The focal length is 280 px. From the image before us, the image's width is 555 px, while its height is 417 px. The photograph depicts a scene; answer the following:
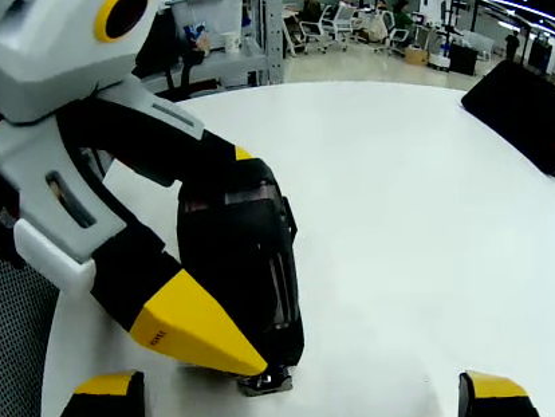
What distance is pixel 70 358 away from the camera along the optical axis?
131 mm

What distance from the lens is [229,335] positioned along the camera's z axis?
8.7 cm

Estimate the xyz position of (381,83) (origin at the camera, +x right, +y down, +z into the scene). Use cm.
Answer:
(18.9, -23.9, 47.3)

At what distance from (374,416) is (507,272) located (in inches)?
5.95

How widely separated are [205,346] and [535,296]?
22.9cm

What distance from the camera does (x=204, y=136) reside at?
0.519 feet

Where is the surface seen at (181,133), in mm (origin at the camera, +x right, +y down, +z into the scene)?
(-51, -41, 143)

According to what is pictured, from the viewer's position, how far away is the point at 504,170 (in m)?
0.266

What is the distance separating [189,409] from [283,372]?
0.055m

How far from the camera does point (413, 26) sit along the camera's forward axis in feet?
11.272

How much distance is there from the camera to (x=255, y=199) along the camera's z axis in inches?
4.14

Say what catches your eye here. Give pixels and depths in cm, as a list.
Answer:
- small blade hook (270, 381): 11.4 cm
- tape measure (243, 256): 9.8 cm

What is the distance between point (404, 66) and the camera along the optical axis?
337.8 centimetres

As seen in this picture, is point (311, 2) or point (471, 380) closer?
point (471, 380)

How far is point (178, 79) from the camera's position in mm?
841

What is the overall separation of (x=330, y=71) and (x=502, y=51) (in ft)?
13.369

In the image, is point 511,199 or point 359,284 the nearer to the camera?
point 359,284

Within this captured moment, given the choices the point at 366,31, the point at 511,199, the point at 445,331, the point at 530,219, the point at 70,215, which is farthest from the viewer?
the point at 366,31
